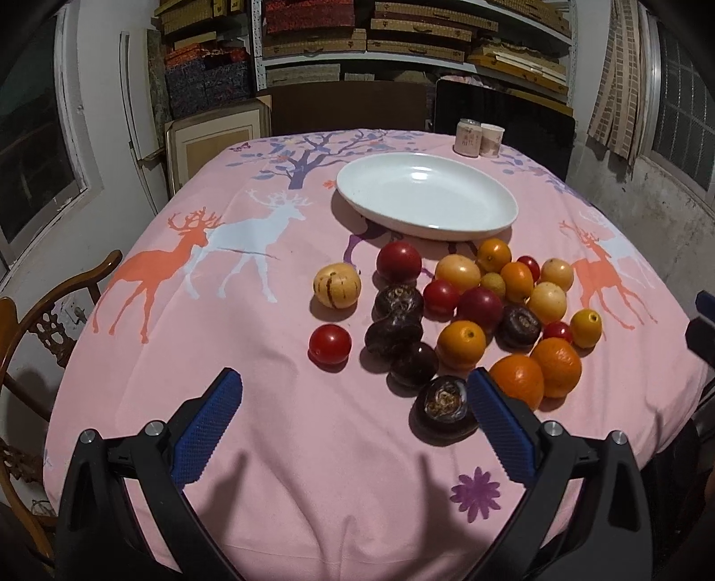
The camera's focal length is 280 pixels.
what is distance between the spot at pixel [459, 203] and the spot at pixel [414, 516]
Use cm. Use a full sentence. A straight line from the spot at pixel [459, 203] to the spot at pixel [414, 516] would be 38 cm long.
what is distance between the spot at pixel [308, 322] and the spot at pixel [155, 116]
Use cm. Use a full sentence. A straight line from the spot at pixel [308, 322] to the spot at pixel [155, 116] would be 171 cm long.
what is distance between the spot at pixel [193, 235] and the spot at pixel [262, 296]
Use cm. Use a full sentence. A straight line from the spot at pixel [193, 235] to the spot at pixel [262, 296] would be 17 cm long.
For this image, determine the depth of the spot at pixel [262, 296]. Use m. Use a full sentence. The distance between the lens and the spot at pixel [262, 296] is 0.24 m.
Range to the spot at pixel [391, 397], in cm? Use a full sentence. Looking through the camera, the spot at pixel [391, 397] is about 18 cm away.
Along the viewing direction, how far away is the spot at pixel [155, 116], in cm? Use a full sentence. The distance between the lens and the spot at pixel [155, 116] is 101 cm.
